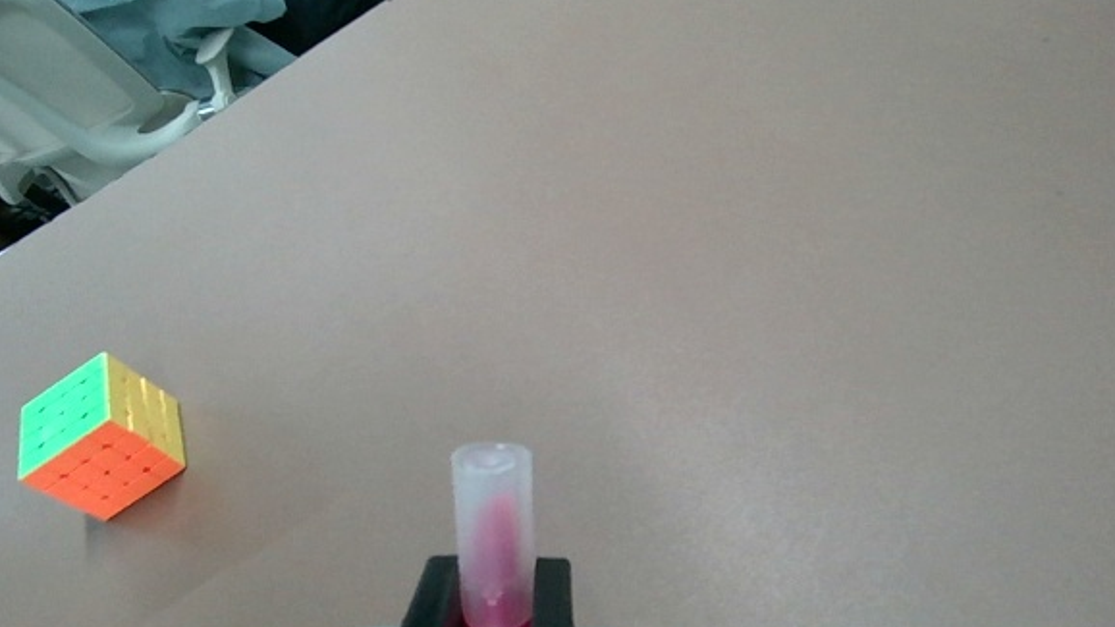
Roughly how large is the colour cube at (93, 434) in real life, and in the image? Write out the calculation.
Actual size: about 8.0 cm
Edge pixels: (59, 382), (136, 498)
Size in pixels = sqrt((136 - 59)^2 + (498 - 382)^2) = 139 px
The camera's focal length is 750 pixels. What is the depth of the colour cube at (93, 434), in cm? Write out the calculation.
Distance = focal length * actual size / size in pixels = 750 * 8.0 / 139 = 43.2 cm
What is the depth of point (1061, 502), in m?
0.26
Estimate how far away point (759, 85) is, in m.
0.44
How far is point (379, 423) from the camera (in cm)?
40.7
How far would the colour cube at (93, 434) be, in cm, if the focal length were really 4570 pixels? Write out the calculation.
Distance = focal length * actual size / size in pixels = 4570 * 8.0 / 139 = 263.0 cm
